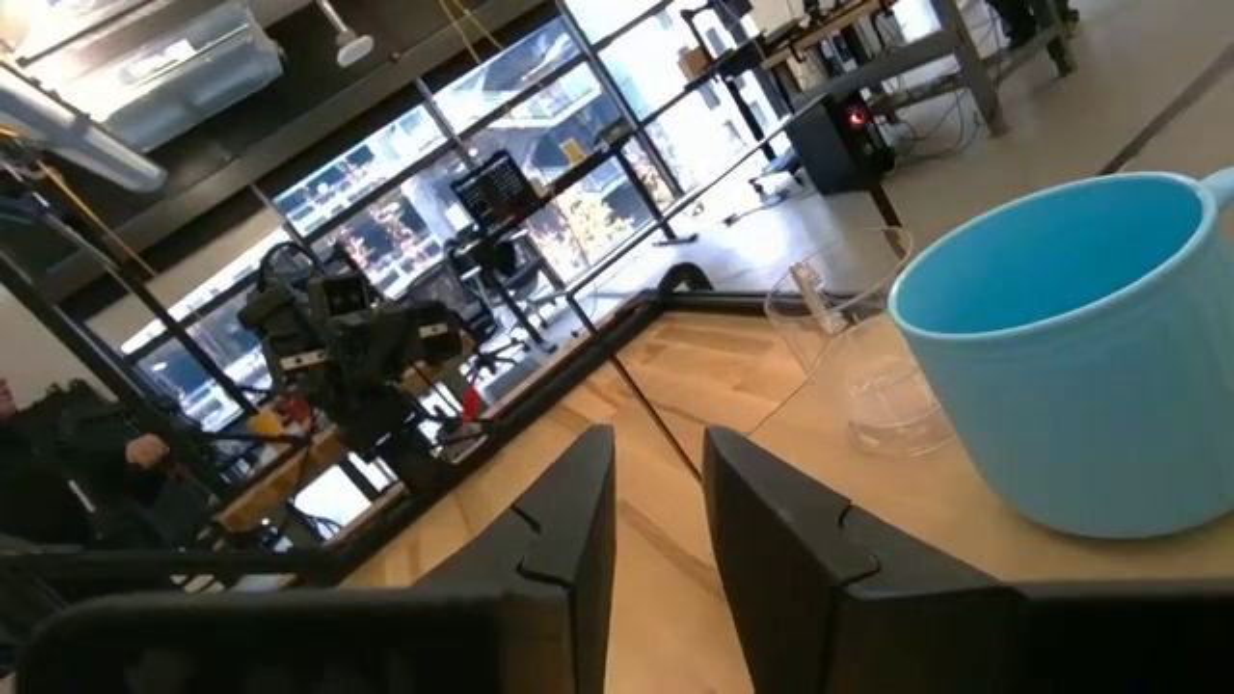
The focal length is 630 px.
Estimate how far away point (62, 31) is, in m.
2.934
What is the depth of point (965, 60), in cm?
312.7
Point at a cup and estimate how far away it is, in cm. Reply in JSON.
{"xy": [884, 376], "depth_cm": 34.3}
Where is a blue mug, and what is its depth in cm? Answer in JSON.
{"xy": [1076, 326], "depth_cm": 15.4}
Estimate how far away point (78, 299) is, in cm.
399.8
